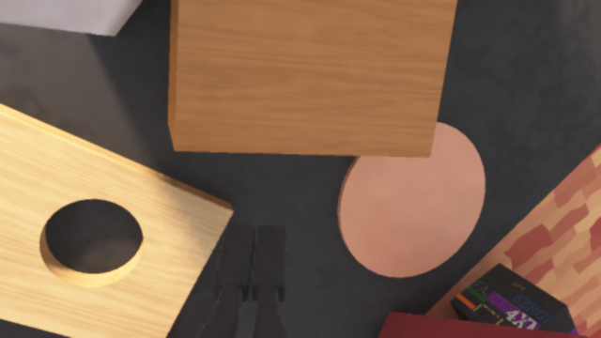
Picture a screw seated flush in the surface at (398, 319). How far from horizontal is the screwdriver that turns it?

0 degrees

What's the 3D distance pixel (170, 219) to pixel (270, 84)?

3.7 inches

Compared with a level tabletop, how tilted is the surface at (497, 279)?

90 degrees

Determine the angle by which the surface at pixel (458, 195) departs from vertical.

90 degrees

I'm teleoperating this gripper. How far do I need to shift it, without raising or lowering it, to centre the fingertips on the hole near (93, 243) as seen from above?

2.8 inches

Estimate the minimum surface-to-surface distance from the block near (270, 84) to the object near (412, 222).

0.2 inches

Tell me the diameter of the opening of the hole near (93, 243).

1.8 inches

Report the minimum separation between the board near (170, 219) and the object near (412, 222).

2.6 inches

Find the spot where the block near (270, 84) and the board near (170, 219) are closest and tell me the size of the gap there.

1.0 inches

